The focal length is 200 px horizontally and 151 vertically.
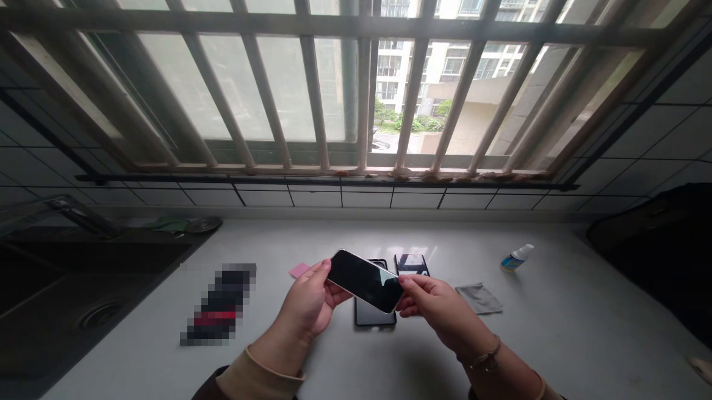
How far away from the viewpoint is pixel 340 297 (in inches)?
13.50

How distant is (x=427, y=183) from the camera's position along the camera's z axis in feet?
1.768

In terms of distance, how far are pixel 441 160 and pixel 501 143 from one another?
405 mm

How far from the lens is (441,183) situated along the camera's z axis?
0.540 meters

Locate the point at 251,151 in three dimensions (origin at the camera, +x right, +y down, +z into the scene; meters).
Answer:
(-0.271, -0.169, 0.528)

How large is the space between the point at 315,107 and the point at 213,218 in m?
0.551

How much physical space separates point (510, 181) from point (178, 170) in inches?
36.04

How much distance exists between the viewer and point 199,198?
0.816m

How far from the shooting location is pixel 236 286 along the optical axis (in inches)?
17.57

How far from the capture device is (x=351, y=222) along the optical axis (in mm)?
615

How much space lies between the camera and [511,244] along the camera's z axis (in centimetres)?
54.1

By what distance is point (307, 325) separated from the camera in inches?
10.93

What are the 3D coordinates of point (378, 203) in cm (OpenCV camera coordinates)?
(13.0, 2.8, 109.2)

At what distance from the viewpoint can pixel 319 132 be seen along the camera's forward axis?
46.2cm

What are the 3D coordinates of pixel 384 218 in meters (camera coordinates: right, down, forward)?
(0.093, 0.077, 0.614)

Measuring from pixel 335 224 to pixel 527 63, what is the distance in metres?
0.651
